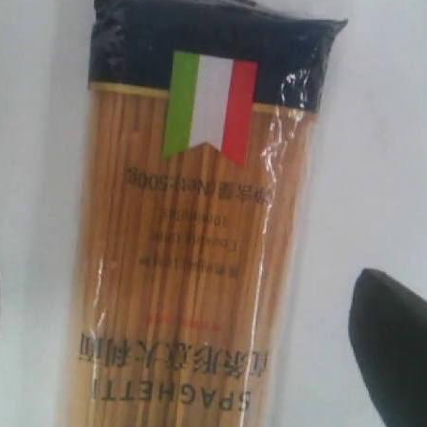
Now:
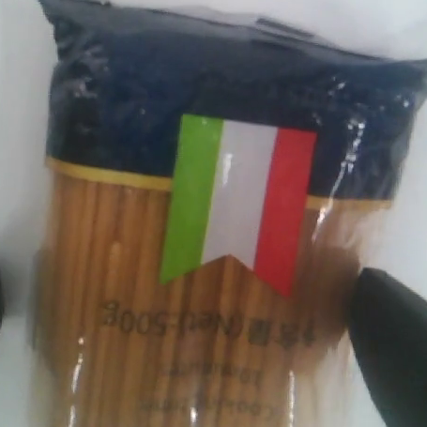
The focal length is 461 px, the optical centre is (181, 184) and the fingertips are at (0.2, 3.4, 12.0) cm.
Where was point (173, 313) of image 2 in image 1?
[171, 177]
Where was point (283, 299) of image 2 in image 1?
[240, 168]
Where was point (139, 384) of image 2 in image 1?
[150, 222]
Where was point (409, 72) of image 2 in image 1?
[317, 25]
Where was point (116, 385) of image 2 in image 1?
[136, 222]
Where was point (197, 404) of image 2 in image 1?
[187, 239]
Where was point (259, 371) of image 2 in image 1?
[226, 216]
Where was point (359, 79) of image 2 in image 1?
[285, 28]
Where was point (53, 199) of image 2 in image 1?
[94, 107]
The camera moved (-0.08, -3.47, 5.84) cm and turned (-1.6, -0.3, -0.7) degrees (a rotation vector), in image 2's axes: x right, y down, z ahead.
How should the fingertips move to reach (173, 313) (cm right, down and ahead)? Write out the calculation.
Same point in image 1: (171, 177)
Lens distortion: small
With the camera's turn undone = (171, 177) rotated by (1.6, 0.3, 0.7) degrees = (174, 164)
Disparity in y = 164 - 313 = -149 px
Pixels from centre = 164 - 184 = -20 px
Depth = (focal length * move down - pixels from centre * move ahead) / disparity = (461 * (-3.47) - (-20) * 5.84) / (-149) = (-1599.67 - (-116.8)) / (-149) = -1482.87 / (-149) = 10.0 cm
Right of the camera = (x - centre x) * depth / focal length = (173 - 181) * 10.0 / 461 = -0.2 cm
Down from the camera = (y - centre y) * depth / focal length = (313 - 184) * 10.0 / 461 = 2.8 cm
From the fingertips = (right, down, depth) - fingertips = (-0.2, 2.8, 10.0) - (0.2, 3.4, 12.0) = (-0.4, -0.6, -2.0) cm
Between the fingers? maybe
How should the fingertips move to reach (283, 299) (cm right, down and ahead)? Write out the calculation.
Same point in image 1: (240, 168)
Lens distortion: small
With the camera's turn undone = (240, 168) rotated by (1.6, 0.3, 0.7) degrees = (243, 156)
Disparity in y = 156 - 299 = -143 px
Pixels from centre = 156 - 184 = -28 px
Depth = (focal length * move down - pixels from centre * move ahead) / disparity = (461 * (-3.47) - (-28) * 5.84) / (-143) = (-1599.67 - (-163.52)) / (-143) = -1436.15 / (-143) = 10.0 cm
Right of the camera = (x - centre x) * depth / focal length = (283 - 181) * 10.0 / 461 = 2.2 cm
Down from the camera = (y - centre y) * depth / focal length = (299 - 184) * 10.0 / 461 = 2.5 cm
From the fingertips = (right, down, depth) - fingertips = (2.2, 2.5, 10.0) - (0.2, 3.4, 12.0) = (2.0, -0.9, -2.0) cm
Between the fingers? maybe
